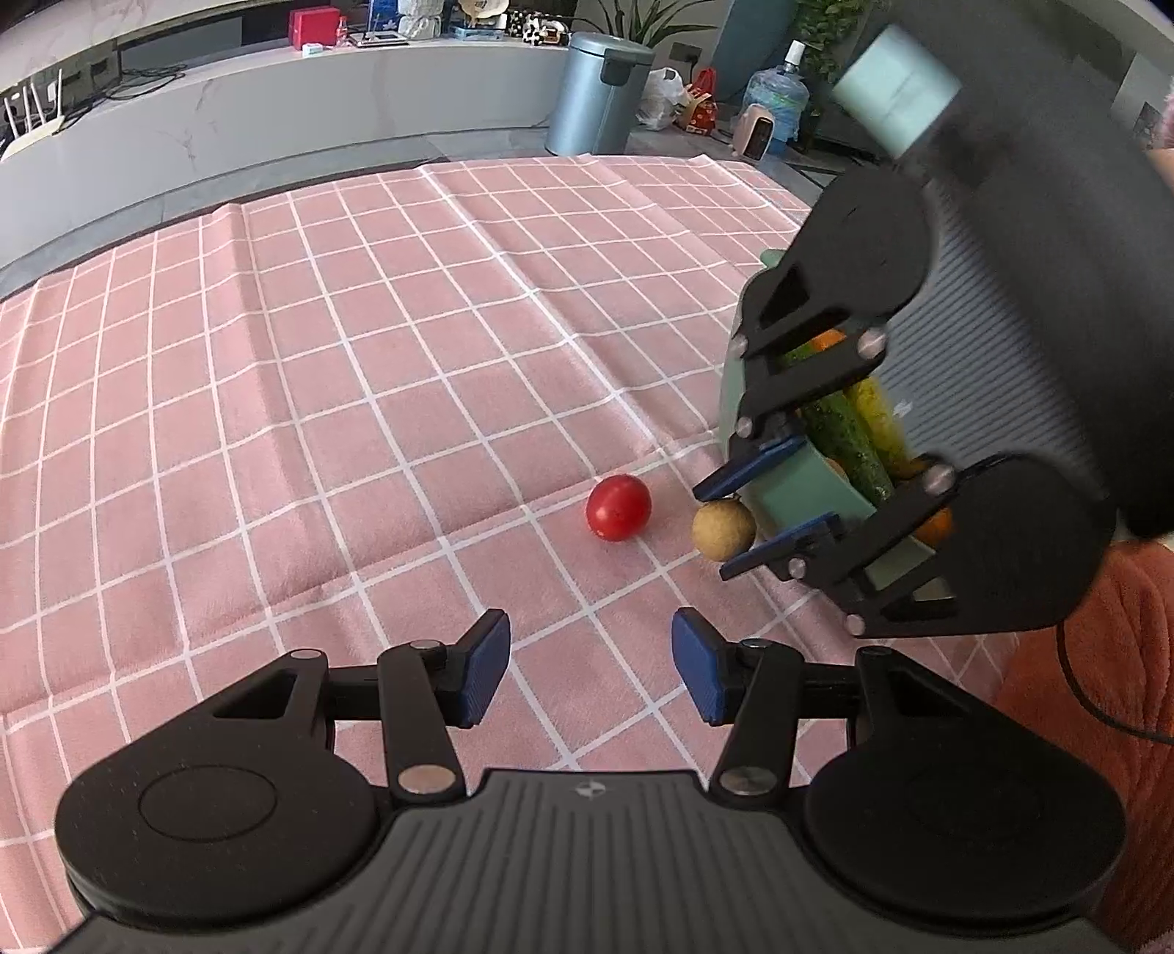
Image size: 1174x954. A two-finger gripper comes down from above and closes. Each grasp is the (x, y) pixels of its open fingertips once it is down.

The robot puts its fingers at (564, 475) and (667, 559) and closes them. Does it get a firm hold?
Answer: Yes

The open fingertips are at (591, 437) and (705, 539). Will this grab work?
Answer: No

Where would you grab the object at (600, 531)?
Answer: [[564, 493], [662, 545]]

